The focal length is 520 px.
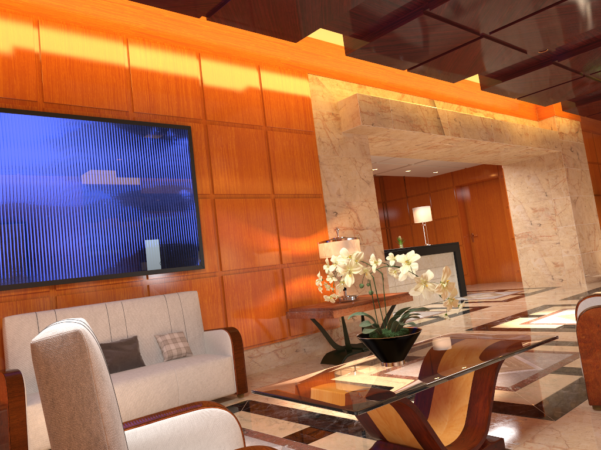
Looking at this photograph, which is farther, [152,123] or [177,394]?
[152,123]

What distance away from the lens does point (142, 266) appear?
4.71 meters

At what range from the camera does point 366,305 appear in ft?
17.5

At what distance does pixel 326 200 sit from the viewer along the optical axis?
6.52 meters

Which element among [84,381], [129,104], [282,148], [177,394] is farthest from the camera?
[282,148]

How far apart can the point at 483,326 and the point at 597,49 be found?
3.78 meters

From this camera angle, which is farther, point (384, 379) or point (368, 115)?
point (368, 115)

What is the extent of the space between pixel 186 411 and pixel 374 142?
250 inches

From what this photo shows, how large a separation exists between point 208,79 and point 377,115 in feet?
7.94

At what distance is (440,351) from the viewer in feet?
9.27

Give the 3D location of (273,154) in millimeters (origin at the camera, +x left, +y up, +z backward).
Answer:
(316, 571, -6020)

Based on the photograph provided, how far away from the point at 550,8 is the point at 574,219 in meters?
6.59

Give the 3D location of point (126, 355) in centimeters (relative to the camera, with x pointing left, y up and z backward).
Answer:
(137, -119, -409)

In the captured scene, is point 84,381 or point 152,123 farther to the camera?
point 152,123

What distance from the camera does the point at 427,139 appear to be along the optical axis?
805cm

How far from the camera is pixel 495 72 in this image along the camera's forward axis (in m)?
7.24

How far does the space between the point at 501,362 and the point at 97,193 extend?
3499 mm

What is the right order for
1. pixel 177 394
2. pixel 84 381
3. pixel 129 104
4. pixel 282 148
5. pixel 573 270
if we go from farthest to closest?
1. pixel 573 270
2. pixel 282 148
3. pixel 129 104
4. pixel 177 394
5. pixel 84 381

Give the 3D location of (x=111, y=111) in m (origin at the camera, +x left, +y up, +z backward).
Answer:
(1.76, 0.86, -4.85)

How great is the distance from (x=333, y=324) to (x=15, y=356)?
348 centimetres

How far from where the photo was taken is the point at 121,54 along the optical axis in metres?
4.99

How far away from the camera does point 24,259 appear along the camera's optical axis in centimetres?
409

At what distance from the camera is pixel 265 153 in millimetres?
5950
